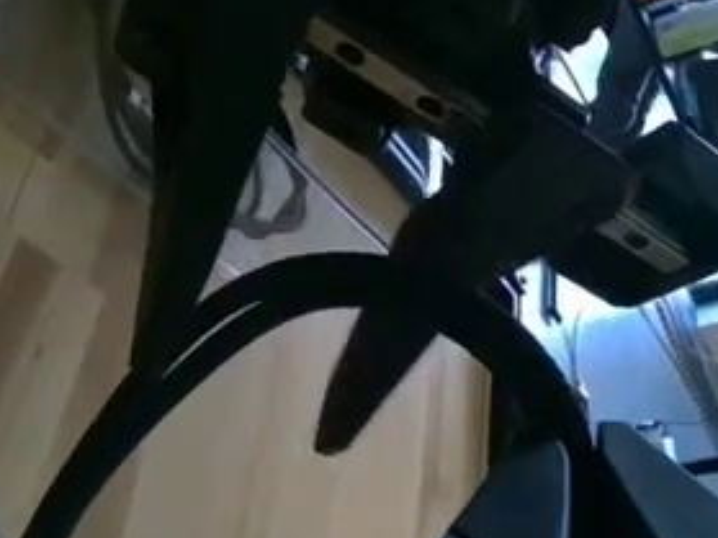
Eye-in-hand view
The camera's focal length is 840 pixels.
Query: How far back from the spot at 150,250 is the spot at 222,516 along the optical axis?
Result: 26.0 cm
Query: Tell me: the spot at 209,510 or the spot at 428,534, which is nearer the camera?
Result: The spot at 209,510
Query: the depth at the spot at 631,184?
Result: 16.6 cm
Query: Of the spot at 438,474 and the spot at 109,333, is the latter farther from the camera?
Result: No
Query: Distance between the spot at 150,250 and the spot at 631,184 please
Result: 9.3 cm
